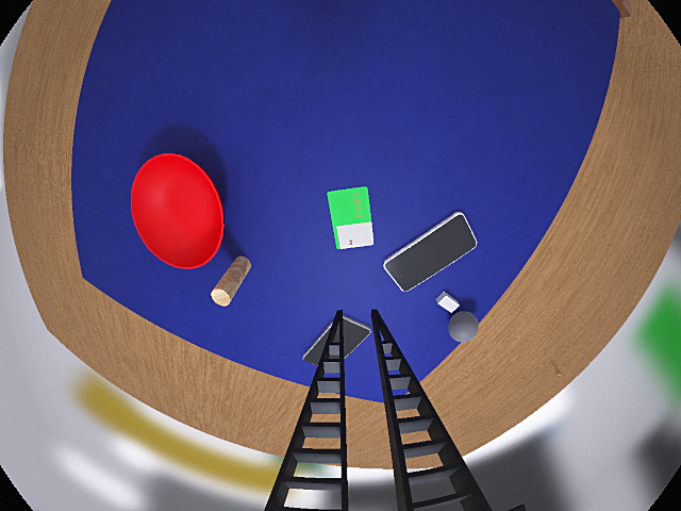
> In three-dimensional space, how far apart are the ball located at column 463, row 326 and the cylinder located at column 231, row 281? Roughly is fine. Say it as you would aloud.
Thirty-seven centimetres.
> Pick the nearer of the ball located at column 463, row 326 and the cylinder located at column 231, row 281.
The cylinder.
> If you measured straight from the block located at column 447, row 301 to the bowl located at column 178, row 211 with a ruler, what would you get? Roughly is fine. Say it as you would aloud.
Forty-six centimetres.
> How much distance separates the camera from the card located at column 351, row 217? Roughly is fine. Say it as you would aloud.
Thirty-four centimetres.
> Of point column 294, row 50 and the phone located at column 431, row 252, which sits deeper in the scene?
The phone located at column 431, row 252.
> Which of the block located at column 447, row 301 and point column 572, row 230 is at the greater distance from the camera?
Point column 572, row 230.
